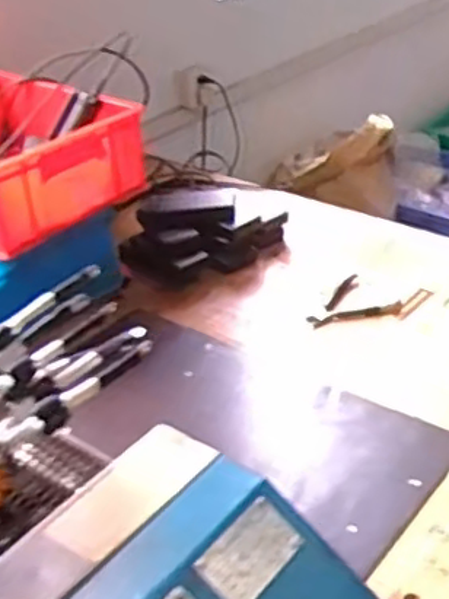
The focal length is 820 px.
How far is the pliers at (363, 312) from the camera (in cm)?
126.7
